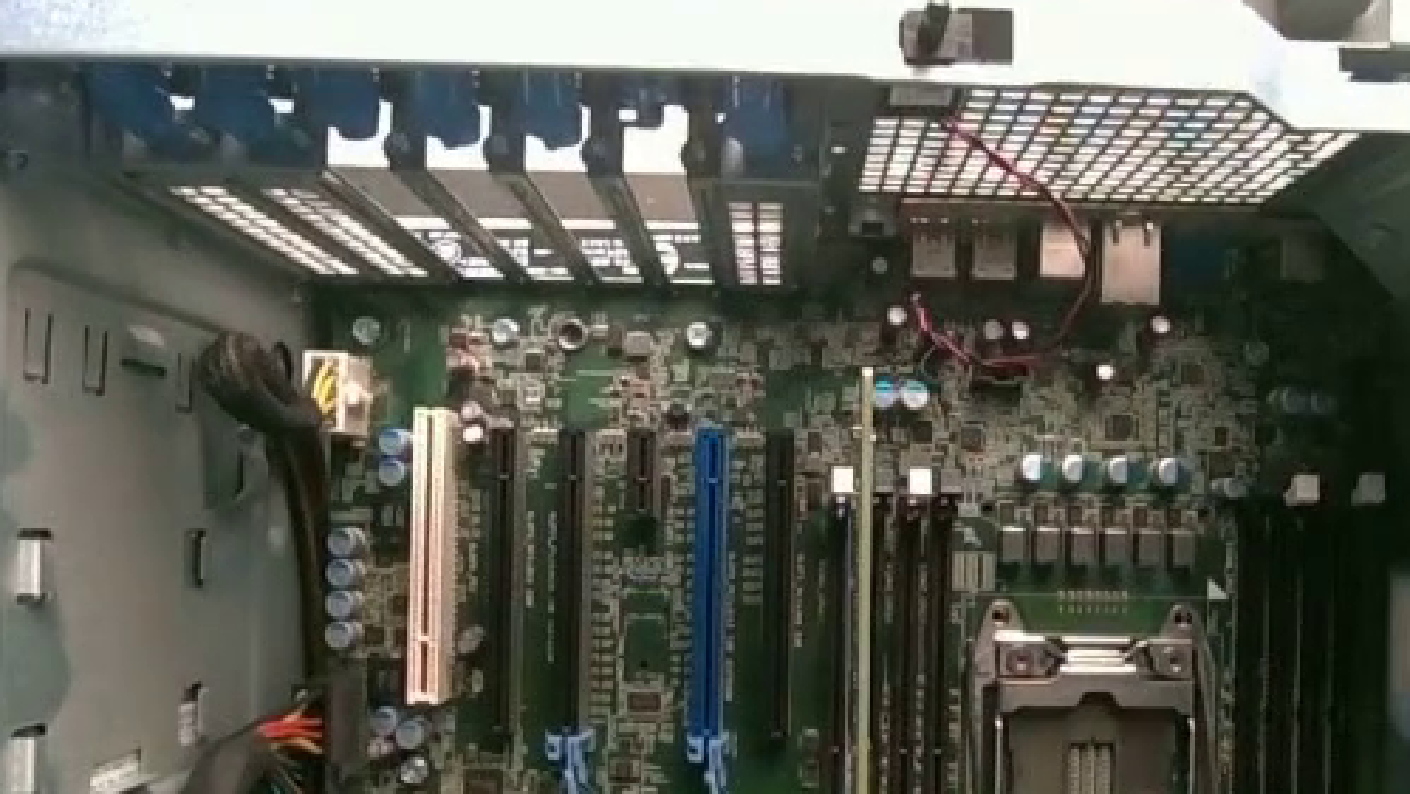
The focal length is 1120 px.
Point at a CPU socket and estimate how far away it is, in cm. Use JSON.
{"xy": [1094, 730], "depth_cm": 33.7}
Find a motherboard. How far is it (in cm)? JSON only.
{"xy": [761, 611], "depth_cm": 33.8}
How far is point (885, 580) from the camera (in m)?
0.337
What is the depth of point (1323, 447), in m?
0.341
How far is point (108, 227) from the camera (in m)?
0.236
